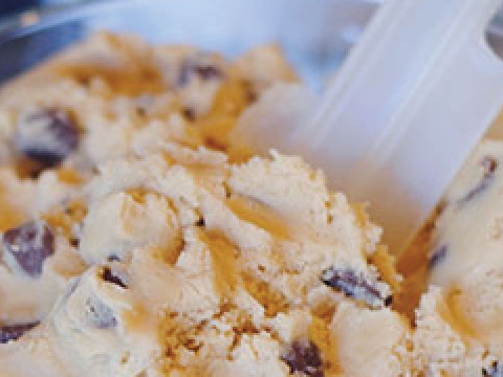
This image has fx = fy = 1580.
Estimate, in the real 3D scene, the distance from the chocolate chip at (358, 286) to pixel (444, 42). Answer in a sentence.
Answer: distance from the chocolate chip at (358, 286) to pixel (444, 42) is roughly 72 millimeters
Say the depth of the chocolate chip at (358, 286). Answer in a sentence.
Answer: The range from the camera to the chocolate chip at (358, 286) is 333 millimeters.
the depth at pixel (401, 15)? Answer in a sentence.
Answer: The range from the camera to pixel (401, 15) is 370 millimeters.
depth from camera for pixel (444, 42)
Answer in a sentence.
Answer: Relative to the camera, pixel (444, 42) sits at a depth of 368 millimeters.
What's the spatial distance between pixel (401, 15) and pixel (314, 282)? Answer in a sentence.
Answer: In the real scene, pixel (401, 15) and pixel (314, 282) are separated by 75 millimeters, point to point.
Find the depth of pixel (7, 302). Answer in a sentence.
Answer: In this image, the depth of pixel (7, 302) is roughly 349 millimeters.
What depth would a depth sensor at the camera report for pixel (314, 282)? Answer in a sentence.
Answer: In this image, the depth of pixel (314, 282) is roughly 336 millimeters.
